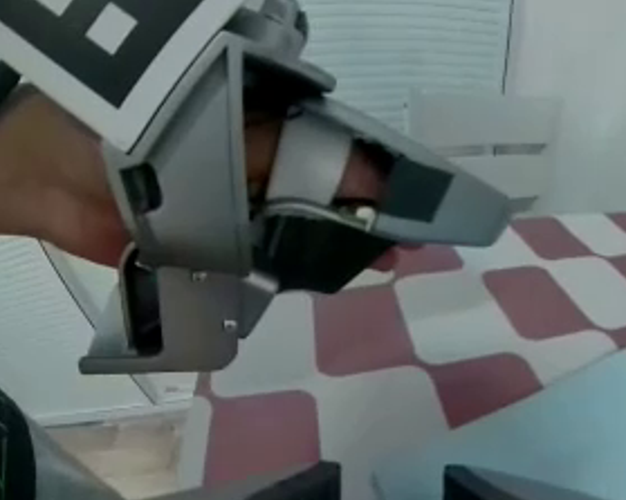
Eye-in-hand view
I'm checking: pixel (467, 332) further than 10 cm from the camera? Yes.
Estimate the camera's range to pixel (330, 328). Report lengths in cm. 23.2 cm.
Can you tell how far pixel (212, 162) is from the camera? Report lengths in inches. 4.2 in.
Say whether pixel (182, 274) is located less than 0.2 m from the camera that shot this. Yes.
